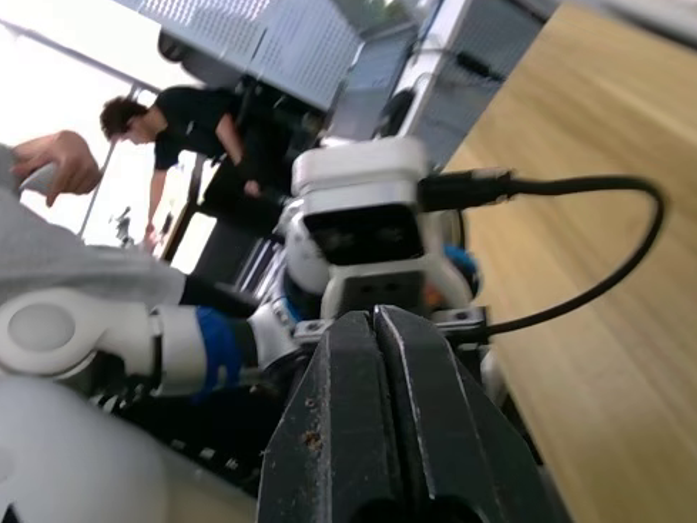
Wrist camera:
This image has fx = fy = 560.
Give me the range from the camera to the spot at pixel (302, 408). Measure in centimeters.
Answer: 7.1
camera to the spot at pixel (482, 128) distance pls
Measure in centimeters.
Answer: 68.3
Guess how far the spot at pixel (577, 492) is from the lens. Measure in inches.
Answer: 14.7
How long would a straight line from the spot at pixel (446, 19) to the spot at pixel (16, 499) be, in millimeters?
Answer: 1051
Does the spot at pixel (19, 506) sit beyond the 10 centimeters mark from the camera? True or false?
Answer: True
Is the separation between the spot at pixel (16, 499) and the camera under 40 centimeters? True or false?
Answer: True
